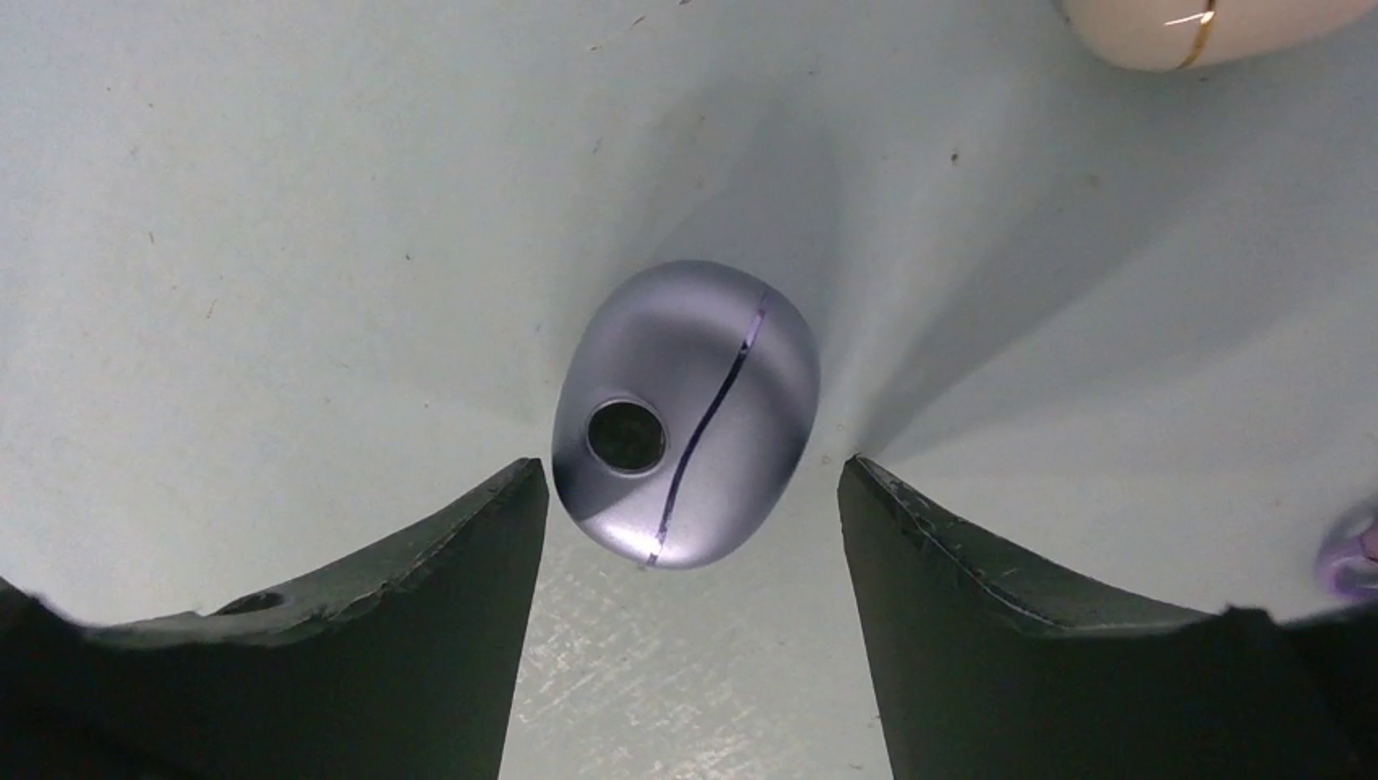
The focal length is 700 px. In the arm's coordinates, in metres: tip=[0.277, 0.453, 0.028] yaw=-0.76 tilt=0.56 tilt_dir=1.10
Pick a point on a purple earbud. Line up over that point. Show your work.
Purple earbud: pixel (1346, 567)
Going straight down, the gripper lands at: (692, 473)
Error right in the picture ≈ 0.133 m
Error up in the picture ≈ -0.015 m
Picture right, in the arm's axes = (cos(yaw), sin(yaw)) = (cos(-0.76), sin(-0.76)) = (0.725, -0.689)
Picture up, in the arm's axes = (-sin(yaw), cos(yaw)) = (0.689, 0.725)
Move = error right · picture right + error up · picture up = 0.133 · (0.725, -0.689) + (-0.015) · (0.689, 0.725) = (0.086, -0.103) m
New position = tip + move = (0.277, 0.453) + (0.086, -0.103) = (0.363, 0.350) m
Distance to move = √(0.086² + (-0.103)²) = 0.134 m
Lined up to begin with (within 0.02 m)? 0.134 ≥ 0.02, so no
